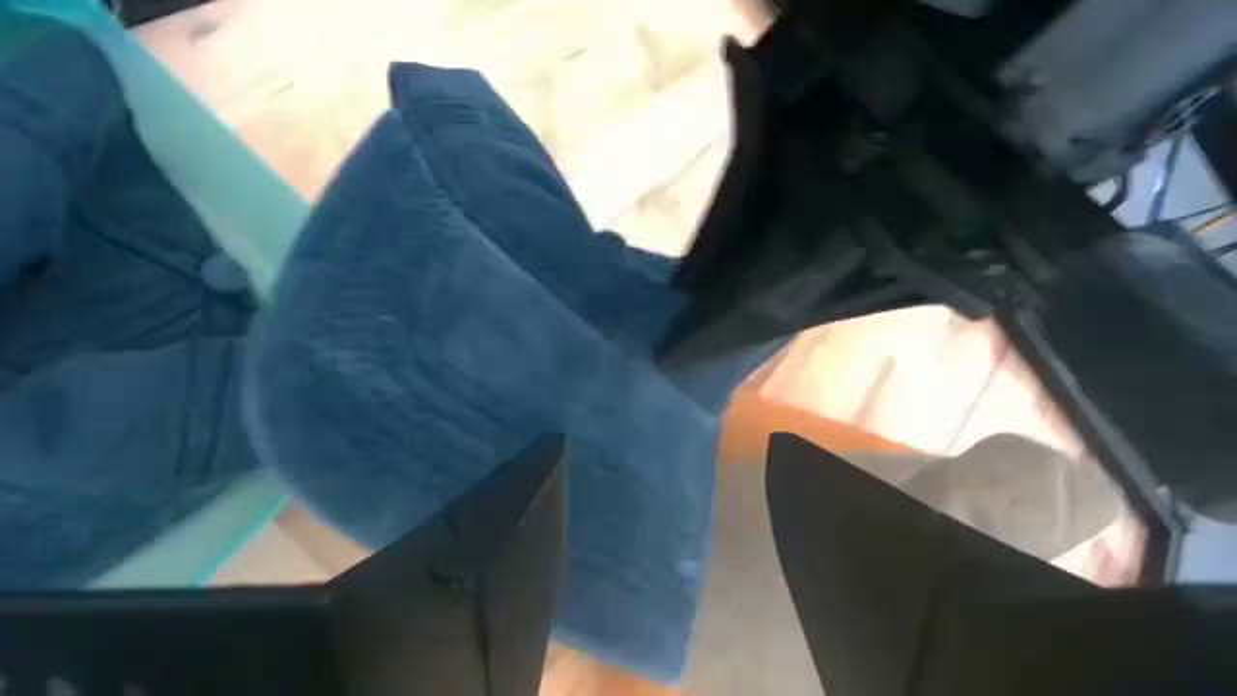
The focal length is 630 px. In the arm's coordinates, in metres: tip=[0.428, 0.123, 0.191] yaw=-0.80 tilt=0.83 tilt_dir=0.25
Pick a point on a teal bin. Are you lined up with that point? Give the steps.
Teal bin: pixel (252, 209)
Going straight down, the gripper lands at: (587, 480)
Offset right in the picture ≈ -0.086 m
Offset up in the picture ≈ 0.114 m
Picture right, in the arm's axes = (cos(yaw), sin(yaw)) = (cos(-0.80), sin(-0.80)) = (0.697, -0.717)
Picture up, in the arm's axes = (-sin(yaw), cos(yaw)) = (0.717, 0.697)
Move = offset right × picture right + offset up × picture up = -0.086 × (0.697, -0.717) + 0.114 × (0.717, 0.697) = (0.022, 0.141) m
Target = tip + move = (0.428, 0.123) + (0.022, 0.141) = (0.450, 0.264) m
Distance to move = √(0.022² + 0.141²) = 0.143 m
Lined up (within 0.02 m)? 0.143 ≥ 0.02, so no
